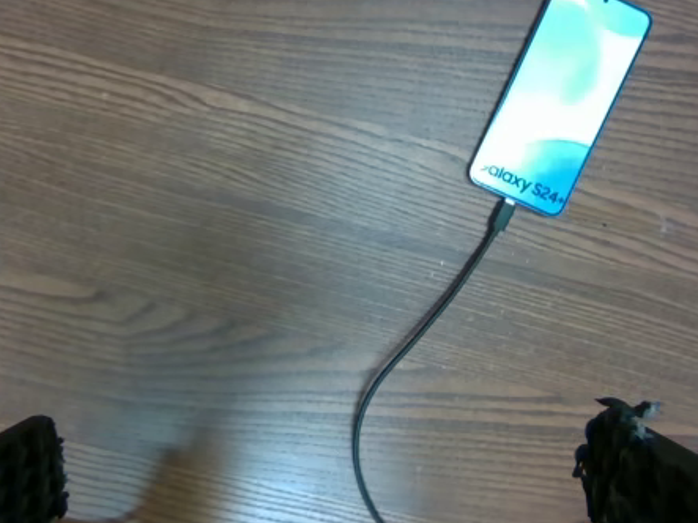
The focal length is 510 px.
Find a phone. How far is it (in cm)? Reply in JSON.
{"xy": [593, 27], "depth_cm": 35.8}
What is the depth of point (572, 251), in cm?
38.3
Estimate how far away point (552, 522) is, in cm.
40.6
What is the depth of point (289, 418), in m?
0.392
